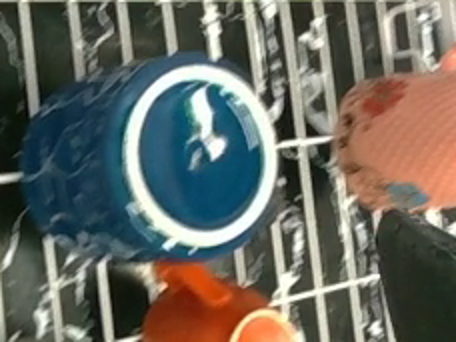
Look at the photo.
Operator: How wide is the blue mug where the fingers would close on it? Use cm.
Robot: Approximately 7.7 centimetres.
